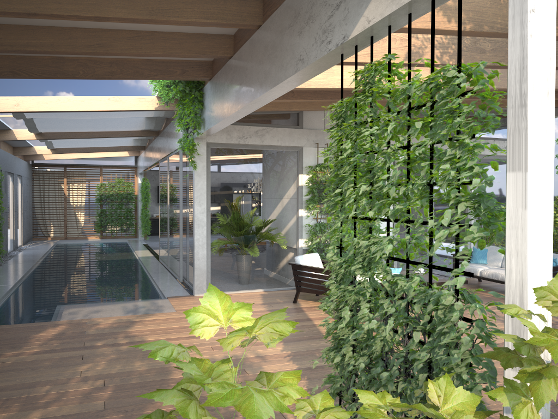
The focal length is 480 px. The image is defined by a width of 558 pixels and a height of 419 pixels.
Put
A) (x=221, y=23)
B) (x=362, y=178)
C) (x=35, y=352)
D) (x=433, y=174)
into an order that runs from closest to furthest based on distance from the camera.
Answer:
(x=433, y=174) → (x=362, y=178) → (x=221, y=23) → (x=35, y=352)

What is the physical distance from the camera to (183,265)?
9938mm

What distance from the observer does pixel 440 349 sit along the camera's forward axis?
7.51ft

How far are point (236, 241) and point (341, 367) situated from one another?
210 inches

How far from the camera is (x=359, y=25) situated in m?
3.00

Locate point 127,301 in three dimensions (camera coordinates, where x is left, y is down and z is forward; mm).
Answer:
(2473, 1505, 7876)

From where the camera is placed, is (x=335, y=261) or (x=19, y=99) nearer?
(x=335, y=261)

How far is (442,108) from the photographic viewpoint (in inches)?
94.6

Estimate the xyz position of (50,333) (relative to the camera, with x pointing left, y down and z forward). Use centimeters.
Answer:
(283, 154, 599)

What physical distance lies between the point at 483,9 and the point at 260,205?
5142 mm

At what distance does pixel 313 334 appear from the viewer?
6.01m

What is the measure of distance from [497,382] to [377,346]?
74 centimetres

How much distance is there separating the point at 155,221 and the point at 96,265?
9720 mm

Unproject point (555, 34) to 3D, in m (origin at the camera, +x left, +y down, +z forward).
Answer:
(-1.09, -0.69, 1.90)

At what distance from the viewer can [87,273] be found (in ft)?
37.3

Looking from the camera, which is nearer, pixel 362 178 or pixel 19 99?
pixel 362 178

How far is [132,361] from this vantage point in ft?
16.3

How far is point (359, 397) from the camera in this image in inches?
57.6

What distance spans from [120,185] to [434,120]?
1957cm

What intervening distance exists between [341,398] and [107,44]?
14.5ft

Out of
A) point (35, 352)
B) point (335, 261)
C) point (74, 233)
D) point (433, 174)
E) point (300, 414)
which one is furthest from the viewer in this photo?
point (74, 233)

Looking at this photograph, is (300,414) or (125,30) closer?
(300,414)

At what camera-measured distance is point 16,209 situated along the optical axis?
1590cm
